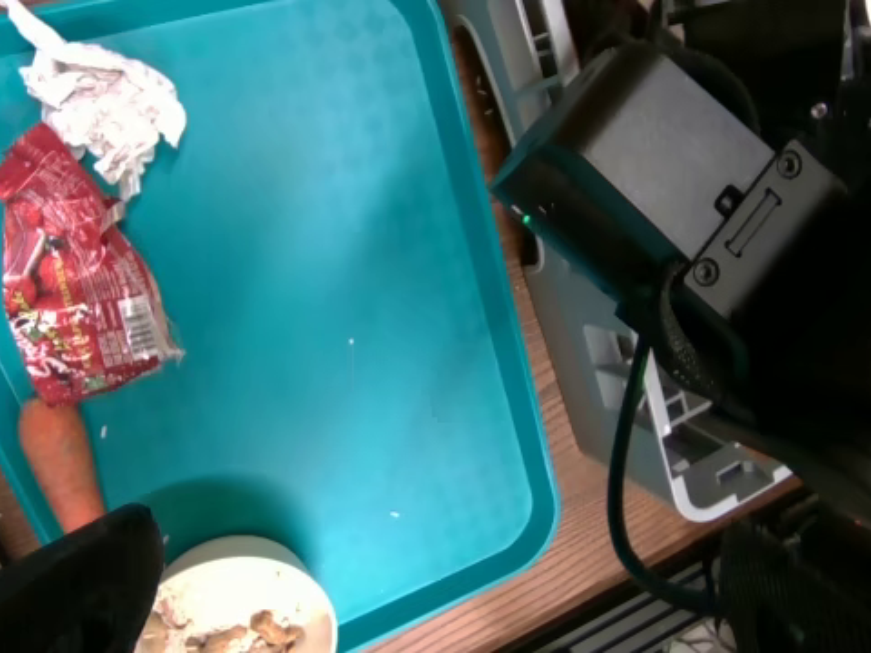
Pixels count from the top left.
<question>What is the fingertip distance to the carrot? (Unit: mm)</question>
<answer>289 millimetres.</answer>
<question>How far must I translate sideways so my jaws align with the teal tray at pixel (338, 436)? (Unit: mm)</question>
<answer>Left 67 millimetres.</answer>
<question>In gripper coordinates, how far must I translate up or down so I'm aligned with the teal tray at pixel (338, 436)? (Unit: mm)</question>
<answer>Down 156 millimetres.</answer>
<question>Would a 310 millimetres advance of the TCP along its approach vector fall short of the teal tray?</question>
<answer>No.</answer>
